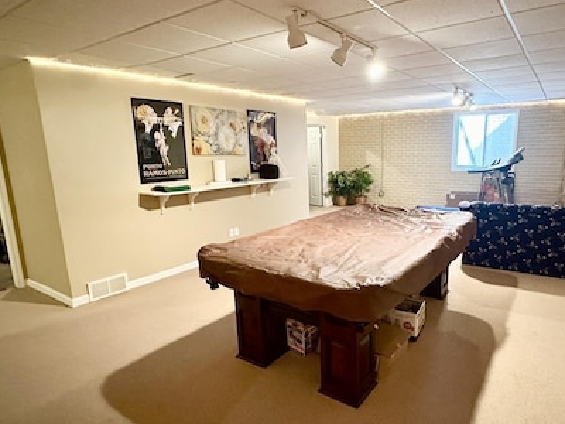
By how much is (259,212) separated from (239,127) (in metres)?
1.32

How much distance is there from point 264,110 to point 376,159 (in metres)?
4.09

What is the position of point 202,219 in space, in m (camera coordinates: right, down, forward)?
(-1.01, 0.11, 4.90)

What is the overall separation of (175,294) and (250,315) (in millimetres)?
1674

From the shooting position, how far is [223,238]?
5178 millimetres

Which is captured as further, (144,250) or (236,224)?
(236,224)

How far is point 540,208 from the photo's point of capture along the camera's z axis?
3.72 metres

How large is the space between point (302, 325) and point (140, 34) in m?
2.37

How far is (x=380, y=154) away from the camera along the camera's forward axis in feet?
28.1

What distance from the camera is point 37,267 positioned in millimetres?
4255

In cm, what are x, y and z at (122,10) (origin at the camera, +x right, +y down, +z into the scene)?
(-92, -118, 227)

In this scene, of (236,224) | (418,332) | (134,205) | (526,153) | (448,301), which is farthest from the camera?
(526,153)

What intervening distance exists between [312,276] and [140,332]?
1.89m

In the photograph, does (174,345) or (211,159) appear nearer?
(174,345)

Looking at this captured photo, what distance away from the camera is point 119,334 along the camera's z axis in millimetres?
3171

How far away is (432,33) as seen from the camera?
8.45ft

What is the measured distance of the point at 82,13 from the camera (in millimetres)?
2328

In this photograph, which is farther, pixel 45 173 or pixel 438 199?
pixel 438 199

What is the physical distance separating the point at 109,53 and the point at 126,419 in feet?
9.13

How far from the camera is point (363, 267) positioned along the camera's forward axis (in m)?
2.14

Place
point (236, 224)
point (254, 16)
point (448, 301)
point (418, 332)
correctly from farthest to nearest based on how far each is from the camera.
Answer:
point (236, 224)
point (448, 301)
point (418, 332)
point (254, 16)

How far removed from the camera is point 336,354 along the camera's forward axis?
2.13 meters

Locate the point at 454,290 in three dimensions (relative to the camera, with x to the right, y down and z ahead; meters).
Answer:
(1.85, 0.84, 3.61)
